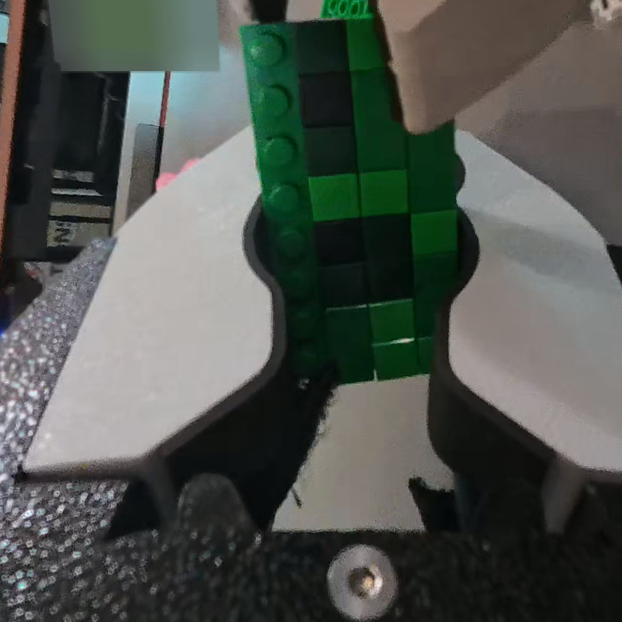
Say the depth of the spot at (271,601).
About 5.6 cm.

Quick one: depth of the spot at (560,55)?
About 11.0 cm.

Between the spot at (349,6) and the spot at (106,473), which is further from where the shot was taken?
The spot at (349,6).

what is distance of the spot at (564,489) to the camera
About 6.7 cm.

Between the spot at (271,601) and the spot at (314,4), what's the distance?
About 21.0 cm.

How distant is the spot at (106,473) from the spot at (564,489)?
About 4.9 cm.

